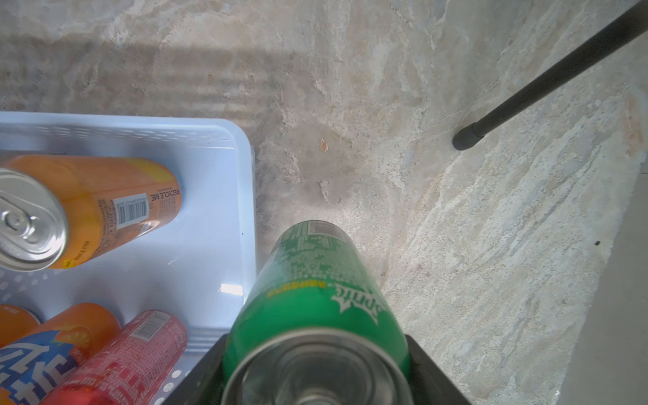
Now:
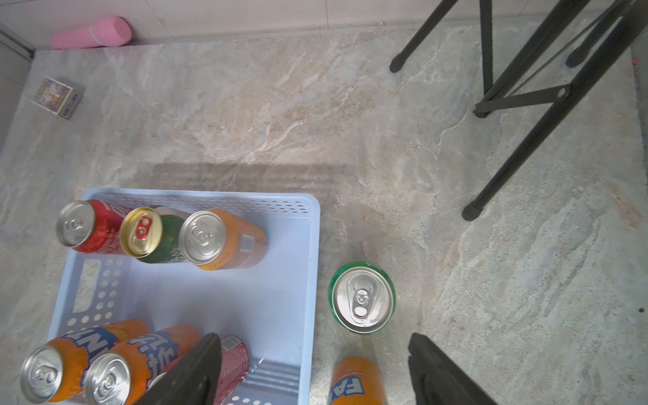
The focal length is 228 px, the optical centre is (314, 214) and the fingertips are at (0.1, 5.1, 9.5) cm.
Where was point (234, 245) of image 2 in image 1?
[98, 225]
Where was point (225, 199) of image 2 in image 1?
[76, 127]
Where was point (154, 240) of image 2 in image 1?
out of view
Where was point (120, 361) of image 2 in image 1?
out of view
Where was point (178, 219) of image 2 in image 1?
out of view
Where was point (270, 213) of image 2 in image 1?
[176, 142]
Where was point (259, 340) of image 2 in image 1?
[195, 309]
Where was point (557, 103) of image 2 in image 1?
out of view
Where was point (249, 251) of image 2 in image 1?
[143, 219]
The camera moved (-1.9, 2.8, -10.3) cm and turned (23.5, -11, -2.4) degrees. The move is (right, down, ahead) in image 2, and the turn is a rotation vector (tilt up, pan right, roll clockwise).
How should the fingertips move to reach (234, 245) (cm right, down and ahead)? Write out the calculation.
Same point in image 1: (98, 225)
Lens distortion: small
Without the rotation = (98, 225) rotated by (-23.5, 11, 2.4) degrees = (152, 309)
Disparity in x = 152 - 234 = -82 px
Pixels from centre = 152 - 314 = -162 px
Depth = (focal length * move right - pixels from centre * move ahead) / disparity = (228 * (-1.9) - (-162) * (-10.3)) / (-82) = (-433.2 - 1668.6) / (-82) = -2101.8 / (-82) = 25.6 cm
Right of the camera: about -8.9 cm
Down from the camera: about 3.2 cm
Offset = (right, down, depth) - fingertips = (-8.9, 3.2, 25.6) - (0.1, 5.1, 9.5) = (-9.0, -1.9, 16.1) cm
Between the fingers? no
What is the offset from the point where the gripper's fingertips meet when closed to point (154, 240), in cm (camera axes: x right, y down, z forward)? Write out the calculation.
Same point in image 1: out of view, so can't triangulate
Depth: about 25.6 cm
Right of the camera: about -18.0 cm
Down from the camera: about 2.6 cm
Offset = (right, down, depth) - fingertips = (-18.0, 2.6, 25.6) - (0.1, 5.1, 9.5) = (-18.1, -2.5, 16.1) cm
Between the fingers? no
